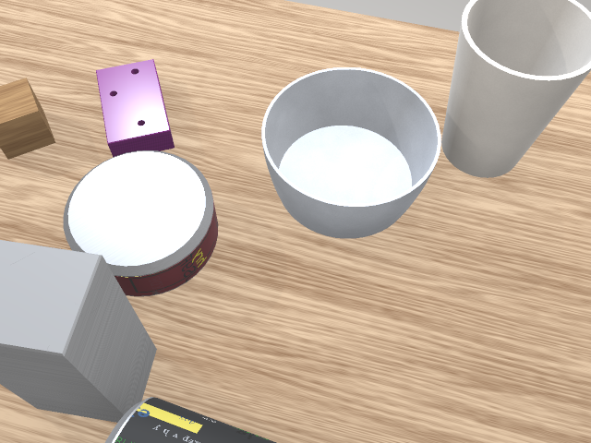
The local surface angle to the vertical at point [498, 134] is 6 deg.
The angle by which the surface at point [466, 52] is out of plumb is 6 deg.
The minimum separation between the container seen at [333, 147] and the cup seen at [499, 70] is 1.4 cm.
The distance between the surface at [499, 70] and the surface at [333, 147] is 12.6 cm.
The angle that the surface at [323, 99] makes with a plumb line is 9 deg.
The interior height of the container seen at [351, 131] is 4.6 cm.
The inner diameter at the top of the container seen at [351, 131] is 10.1 cm.
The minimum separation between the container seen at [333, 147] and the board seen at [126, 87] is 6.7 cm.
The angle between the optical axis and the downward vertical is 31 deg.
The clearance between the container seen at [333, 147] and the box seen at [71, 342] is 10.6 cm.
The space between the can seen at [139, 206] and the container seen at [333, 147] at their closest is 3.6 cm.
